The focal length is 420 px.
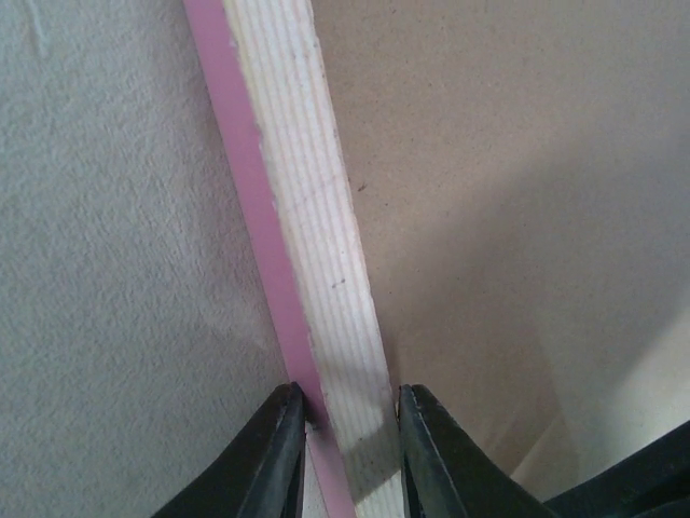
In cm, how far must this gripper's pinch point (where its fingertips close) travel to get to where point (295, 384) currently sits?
1.5

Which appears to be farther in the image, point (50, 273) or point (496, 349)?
point (496, 349)

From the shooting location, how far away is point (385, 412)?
0.255 ft

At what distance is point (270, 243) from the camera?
0.268 ft

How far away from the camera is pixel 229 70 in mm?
72

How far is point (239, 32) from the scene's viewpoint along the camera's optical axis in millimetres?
68

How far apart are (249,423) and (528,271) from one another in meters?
0.10

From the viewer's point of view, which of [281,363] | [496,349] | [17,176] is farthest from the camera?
[496,349]

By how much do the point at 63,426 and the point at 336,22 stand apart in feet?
0.32

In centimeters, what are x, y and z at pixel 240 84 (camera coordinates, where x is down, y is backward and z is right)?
(-3.0, -7.1, -1.8)

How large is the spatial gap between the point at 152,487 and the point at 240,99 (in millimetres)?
78

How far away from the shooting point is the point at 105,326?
7.7cm

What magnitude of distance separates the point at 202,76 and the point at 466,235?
0.263 ft

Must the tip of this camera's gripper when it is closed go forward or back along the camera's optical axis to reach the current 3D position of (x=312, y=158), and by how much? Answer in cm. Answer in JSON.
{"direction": "back", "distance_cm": 1.9}

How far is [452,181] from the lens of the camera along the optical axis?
116mm

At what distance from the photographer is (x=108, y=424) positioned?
0.260ft

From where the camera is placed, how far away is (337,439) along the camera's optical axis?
3.36 inches

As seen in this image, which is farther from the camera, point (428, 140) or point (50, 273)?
point (428, 140)

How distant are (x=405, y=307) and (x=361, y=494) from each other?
0.05 meters

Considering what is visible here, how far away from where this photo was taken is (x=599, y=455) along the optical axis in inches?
7.15

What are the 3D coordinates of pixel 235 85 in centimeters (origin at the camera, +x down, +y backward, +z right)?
(-3.0, -7.2, -1.9)

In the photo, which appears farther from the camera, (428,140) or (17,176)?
(428,140)

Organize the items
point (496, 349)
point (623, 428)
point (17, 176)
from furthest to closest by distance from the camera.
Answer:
point (623, 428) → point (496, 349) → point (17, 176)

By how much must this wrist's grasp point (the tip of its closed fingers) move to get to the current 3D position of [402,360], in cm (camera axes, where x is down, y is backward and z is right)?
(-0.6, -2.0, 1.4)

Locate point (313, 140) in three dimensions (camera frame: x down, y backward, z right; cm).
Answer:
(-2.2, -7.6, -0.6)

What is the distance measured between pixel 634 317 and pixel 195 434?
183mm

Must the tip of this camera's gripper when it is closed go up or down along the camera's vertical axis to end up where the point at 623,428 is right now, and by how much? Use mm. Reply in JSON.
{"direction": "down", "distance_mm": 43}
